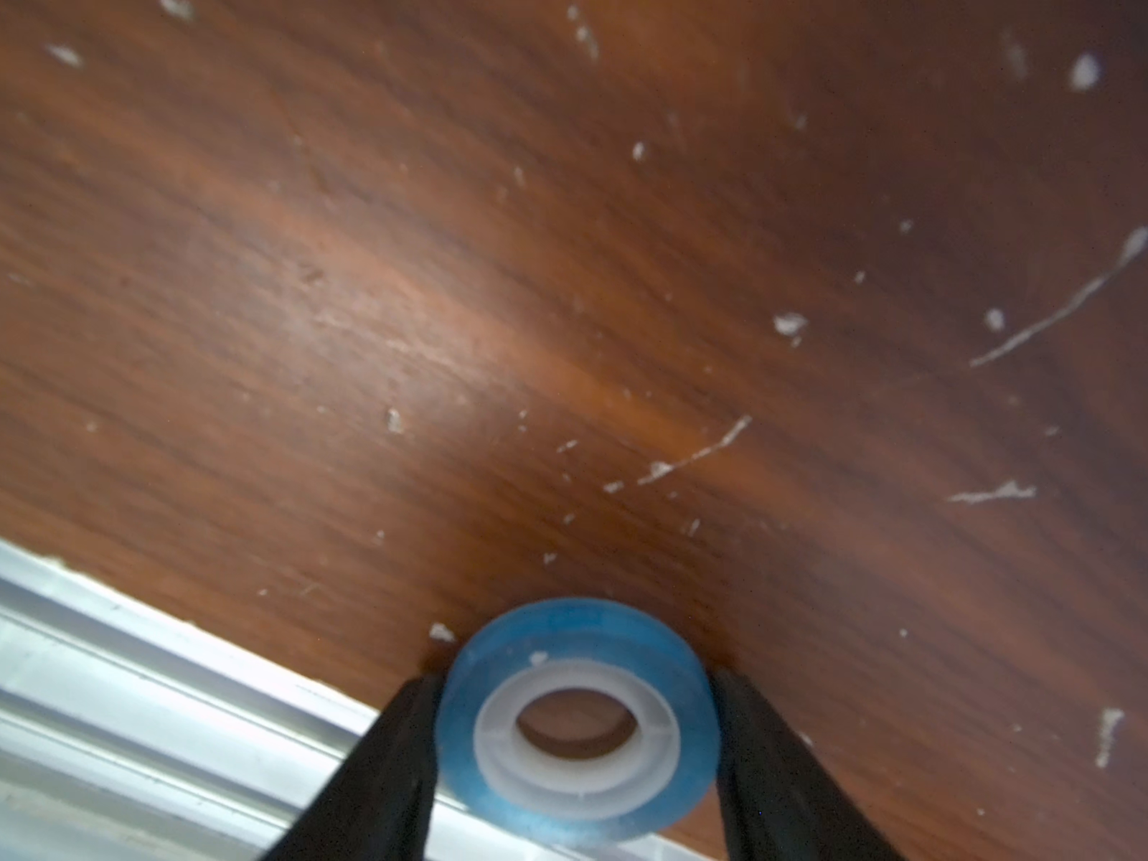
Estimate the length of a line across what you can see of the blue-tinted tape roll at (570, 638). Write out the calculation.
Actual size ≈ 5.0 cm
Opposite edges: (436, 741), (712, 702)
Size in the image = √((712 - 436)² + (741 - 702)²) = 279 px
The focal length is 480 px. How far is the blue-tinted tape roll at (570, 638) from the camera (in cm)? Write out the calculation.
Distance from the camera = focal length × actual size / size in the image = 480 × 5.0 / 279 = 8.6 cm
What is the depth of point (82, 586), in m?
0.09
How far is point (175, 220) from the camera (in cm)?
7.1
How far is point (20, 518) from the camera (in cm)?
8.6
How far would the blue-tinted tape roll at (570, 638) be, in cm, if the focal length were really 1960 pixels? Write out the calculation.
Distance from the camera = focal length × actual size / size in the image = 1960 × 5.0 / 279 = 35.1 cm
